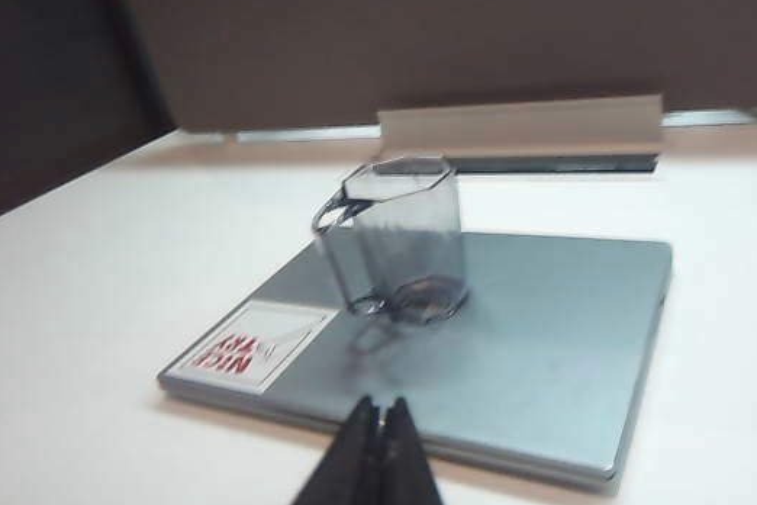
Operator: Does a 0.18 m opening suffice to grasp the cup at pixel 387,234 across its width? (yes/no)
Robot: yes
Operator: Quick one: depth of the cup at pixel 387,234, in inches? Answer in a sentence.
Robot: The cup at pixel 387,234 has a depth from the camera of 17.2 in.
